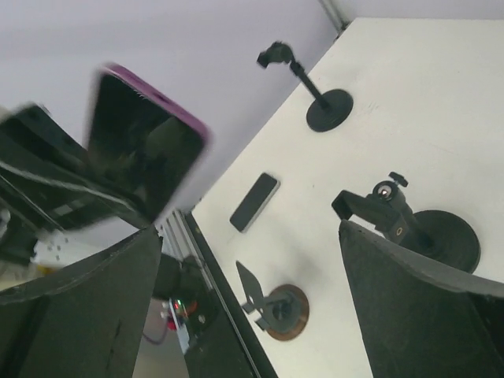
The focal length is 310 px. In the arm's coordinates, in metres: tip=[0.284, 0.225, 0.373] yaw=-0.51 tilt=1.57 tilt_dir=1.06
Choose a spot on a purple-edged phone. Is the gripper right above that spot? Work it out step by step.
Purple-edged phone: at (146, 142)
Going straight down, the gripper lands at: (430, 355)
Offset right in the image ~ -0.056 m
Offset up in the image ~ 0.069 m
Image right, in the arm's axes = (cos(yaw), sin(yaw)) = (cos(-0.51), sin(-0.51)) = (0.873, -0.488)
Image up, in the arm's axes = (-sin(yaw), cos(yaw)) = (0.488, 0.873)
Move = offset right * image right + offset up * image up = -0.056 * (0.873, -0.488) + 0.069 * (0.488, 0.873) = (-0.015, 0.088) m
New position = tip + move = (0.284, 0.225) + (-0.015, 0.088) = (0.269, 0.313) m
Distance to move = sqrt((-0.015)**2 + 0.088**2) = 0.089 m
Lined up (within 0.02 m)? 0.089 >= 0.02, so no
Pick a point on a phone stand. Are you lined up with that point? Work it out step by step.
Phone stand: at (284, 310)
Going straight down, the gripper lands at: (430, 355)
Offset right in the image ~ -0.197 m
Offset up in the image ~ 0.092 m
Image right, in the arm's axes = (cos(yaw), sin(yaw)) = (cos(-0.51), sin(-0.51)) = (0.873, -0.488)
Image up, in the arm's axes = (-sin(yaw), cos(yaw)) = (0.488, 0.873)
Move = offset right * image right + offset up * image up = -0.197 * (0.873, -0.488) + 0.092 * (0.488, 0.873) = (-0.127, 0.176) m
New position = tip + move = (0.284, 0.225) + (-0.127, 0.176) = (0.157, 0.401) m
Distance to move = sqrt((-0.127)**2 + 0.176**2) = 0.217 m
Lined up (within 0.02 m)? 0.217 >= 0.02, so no
